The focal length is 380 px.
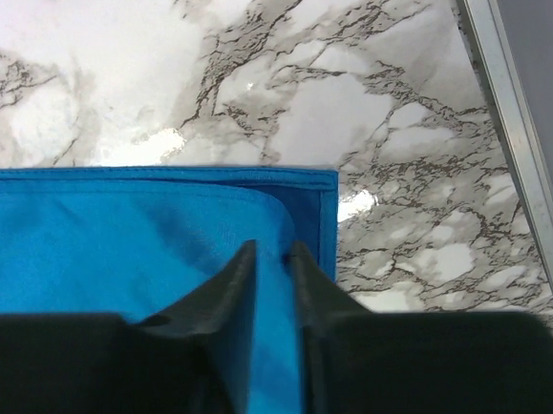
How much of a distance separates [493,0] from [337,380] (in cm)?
17.9

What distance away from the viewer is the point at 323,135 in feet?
0.56

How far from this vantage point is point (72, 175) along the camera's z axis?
176mm

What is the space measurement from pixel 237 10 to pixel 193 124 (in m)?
0.05

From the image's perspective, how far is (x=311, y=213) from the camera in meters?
0.18

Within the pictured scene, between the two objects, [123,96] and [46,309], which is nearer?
[123,96]

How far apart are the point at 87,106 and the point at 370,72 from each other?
0.13 meters

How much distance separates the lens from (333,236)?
7.38 inches

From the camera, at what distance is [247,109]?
167 millimetres

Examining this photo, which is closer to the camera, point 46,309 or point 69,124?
point 69,124

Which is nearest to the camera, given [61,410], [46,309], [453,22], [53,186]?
[61,410]

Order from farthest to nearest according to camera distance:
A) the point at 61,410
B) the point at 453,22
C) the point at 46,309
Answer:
the point at 46,309 → the point at 453,22 → the point at 61,410

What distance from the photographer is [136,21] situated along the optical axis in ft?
0.51

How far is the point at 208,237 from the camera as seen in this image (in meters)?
0.19

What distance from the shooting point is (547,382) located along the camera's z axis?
0.097 ft

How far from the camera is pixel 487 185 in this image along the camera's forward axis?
18.0 cm

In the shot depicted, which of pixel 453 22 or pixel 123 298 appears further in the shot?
pixel 123 298

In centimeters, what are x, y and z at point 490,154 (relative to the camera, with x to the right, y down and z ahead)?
(10.3, -2.5, 17.5)

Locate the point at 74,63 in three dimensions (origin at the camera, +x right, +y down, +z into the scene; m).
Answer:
(-0.086, -0.061, 0.160)

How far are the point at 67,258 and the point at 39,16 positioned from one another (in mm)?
110

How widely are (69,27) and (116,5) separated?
22 mm

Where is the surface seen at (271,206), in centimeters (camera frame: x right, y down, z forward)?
(-0.2, 0.0, 18.1)

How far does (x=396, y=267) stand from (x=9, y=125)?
0.643 feet
